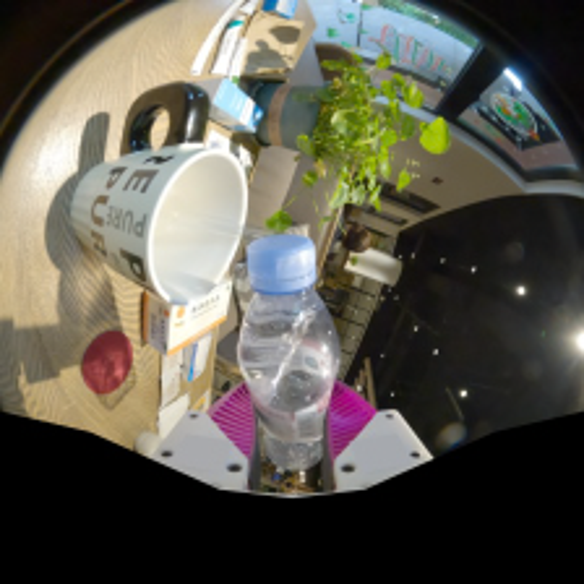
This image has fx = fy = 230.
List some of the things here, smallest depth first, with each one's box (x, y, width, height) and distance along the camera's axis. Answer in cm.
- green potted plant: [256, 52, 195, 180], 22.2 cm
- cardboard box: [143, 282, 89, 73], 23.4 cm
- cardboard box: [203, 123, 55, 57], 24.3 cm
- cardboard box: [245, 146, 52, 83], 97.1 cm

